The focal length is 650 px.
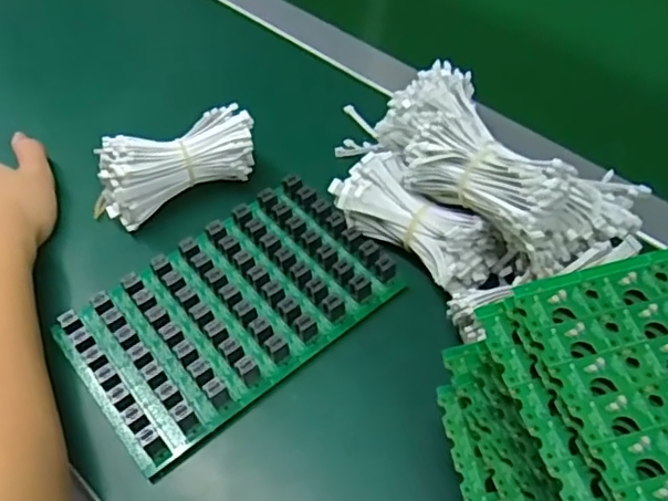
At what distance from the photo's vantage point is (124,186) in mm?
434

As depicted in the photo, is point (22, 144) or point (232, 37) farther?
point (232, 37)

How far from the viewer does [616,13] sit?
1.04 metres

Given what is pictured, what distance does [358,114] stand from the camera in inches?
20.48

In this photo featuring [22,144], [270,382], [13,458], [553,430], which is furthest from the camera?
[22,144]

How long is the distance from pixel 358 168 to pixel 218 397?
0.17 metres

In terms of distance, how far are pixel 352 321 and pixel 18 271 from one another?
20.2 cm

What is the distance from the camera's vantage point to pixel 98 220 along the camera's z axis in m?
0.47

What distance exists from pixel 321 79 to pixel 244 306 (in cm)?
25.8

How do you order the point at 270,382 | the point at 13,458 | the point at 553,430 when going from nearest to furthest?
the point at 553,430 < the point at 13,458 < the point at 270,382

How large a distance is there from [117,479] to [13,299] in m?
0.12

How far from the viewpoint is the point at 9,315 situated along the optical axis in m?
0.36

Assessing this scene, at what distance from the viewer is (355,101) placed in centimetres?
54.0

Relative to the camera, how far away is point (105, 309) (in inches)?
15.77

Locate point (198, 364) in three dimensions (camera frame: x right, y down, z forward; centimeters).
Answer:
(-7.8, 6.5, 37.2)

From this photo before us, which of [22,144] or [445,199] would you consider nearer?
[445,199]

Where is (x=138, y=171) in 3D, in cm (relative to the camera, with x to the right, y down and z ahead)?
(-13.1, -5.2, 43.6)

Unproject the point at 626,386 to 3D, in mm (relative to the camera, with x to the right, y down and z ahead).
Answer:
(109, 51, 242)

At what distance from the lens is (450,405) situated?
31.0 centimetres

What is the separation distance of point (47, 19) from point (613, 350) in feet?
2.03

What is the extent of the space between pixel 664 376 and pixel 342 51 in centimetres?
42.7

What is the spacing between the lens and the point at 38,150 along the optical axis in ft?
1.60

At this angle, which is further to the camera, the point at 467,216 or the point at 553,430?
the point at 467,216
